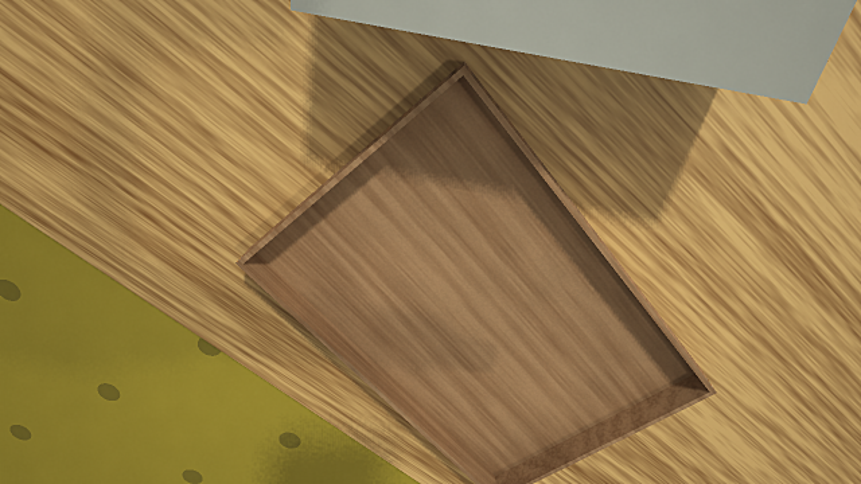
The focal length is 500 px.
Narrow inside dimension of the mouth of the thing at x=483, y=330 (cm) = 9.0
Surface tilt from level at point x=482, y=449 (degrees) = 0
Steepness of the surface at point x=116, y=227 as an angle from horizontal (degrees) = 0
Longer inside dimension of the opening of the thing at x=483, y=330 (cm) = 13.3
